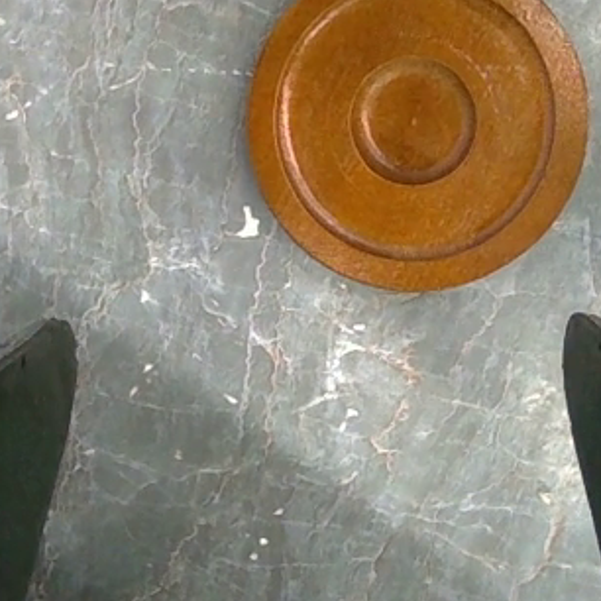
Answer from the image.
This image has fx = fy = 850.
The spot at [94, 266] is 0 cm above the work surface.
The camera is 29 cm above the work surface.
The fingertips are 14 cm off the work surface.
